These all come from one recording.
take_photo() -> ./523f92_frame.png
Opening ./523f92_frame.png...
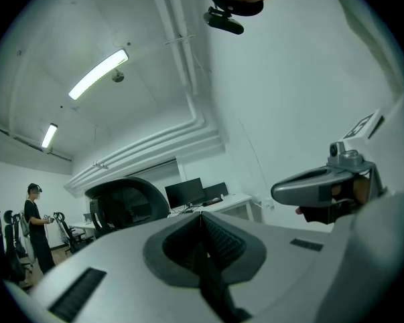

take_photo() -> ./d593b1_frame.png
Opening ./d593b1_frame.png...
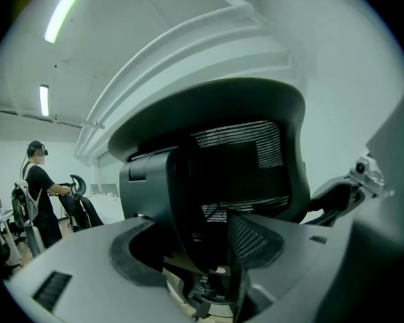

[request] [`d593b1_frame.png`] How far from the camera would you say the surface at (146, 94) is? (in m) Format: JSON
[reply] {"value_m": 0.99}
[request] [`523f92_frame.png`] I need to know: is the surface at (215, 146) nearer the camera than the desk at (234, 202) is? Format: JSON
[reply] {"value": false}
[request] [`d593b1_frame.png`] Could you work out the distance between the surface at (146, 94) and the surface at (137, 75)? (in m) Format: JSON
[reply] {"value_m": 0.30}
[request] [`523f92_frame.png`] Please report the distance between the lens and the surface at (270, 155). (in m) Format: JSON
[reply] {"value_m": 0.86}
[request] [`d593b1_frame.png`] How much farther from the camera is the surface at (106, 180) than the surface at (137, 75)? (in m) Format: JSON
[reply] {"value_m": 1.44}
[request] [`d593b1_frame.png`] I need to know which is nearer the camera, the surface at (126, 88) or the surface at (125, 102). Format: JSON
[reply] {"value": "surface at (126, 88)"}
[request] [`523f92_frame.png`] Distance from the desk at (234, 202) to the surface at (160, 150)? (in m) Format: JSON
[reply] {"value_m": 1.67}
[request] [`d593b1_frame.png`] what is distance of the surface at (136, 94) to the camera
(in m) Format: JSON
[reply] {"value_m": 0.95}
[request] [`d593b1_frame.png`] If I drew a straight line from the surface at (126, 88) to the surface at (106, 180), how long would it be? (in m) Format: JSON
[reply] {"value_m": 2.64}
